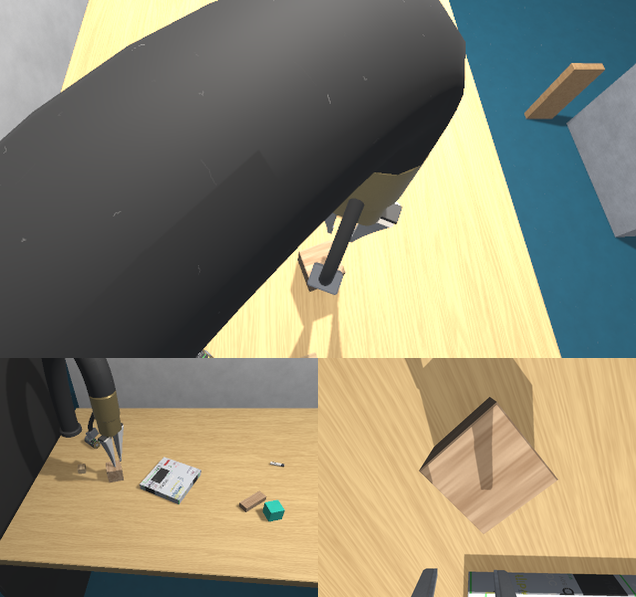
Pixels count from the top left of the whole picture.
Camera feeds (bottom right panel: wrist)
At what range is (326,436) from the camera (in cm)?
15.9

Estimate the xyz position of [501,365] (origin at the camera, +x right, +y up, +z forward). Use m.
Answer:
(0.015, 0.069, 0.145)

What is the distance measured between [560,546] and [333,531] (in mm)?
185

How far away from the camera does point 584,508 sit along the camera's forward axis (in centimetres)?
18.3

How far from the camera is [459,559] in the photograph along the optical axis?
199 mm

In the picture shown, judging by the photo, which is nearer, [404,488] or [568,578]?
[404,488]

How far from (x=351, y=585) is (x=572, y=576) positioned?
0.19m

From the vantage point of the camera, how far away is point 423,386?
0.487ft

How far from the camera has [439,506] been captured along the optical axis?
0.18 m

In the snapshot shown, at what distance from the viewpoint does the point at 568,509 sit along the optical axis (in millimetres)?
183

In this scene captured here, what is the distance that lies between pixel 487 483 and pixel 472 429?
0.03 meters

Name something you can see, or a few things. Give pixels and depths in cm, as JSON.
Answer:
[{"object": "block", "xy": [487, 467], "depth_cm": 11.6}]

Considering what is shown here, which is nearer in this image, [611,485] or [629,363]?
[629,363]

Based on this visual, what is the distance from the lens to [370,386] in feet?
0.48

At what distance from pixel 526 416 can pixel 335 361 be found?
0.405 ft

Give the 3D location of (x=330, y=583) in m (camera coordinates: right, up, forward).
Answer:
(-0.129, -0.093, 0.206)

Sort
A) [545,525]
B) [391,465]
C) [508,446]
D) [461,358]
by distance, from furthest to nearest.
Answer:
[545,525], [391,465], [461,358], [508,446]

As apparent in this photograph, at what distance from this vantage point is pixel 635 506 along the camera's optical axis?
183mm
